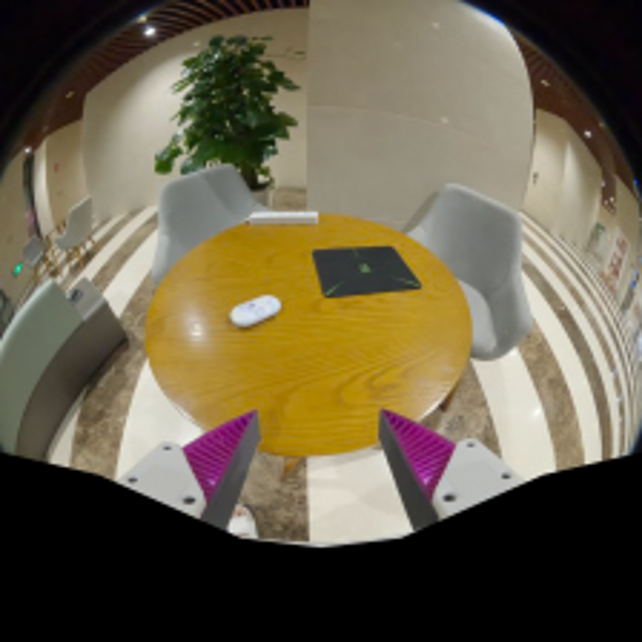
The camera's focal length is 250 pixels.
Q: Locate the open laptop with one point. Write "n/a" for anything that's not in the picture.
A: n/a
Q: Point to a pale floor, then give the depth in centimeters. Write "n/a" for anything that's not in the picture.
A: (322, 488), 89.6 cm
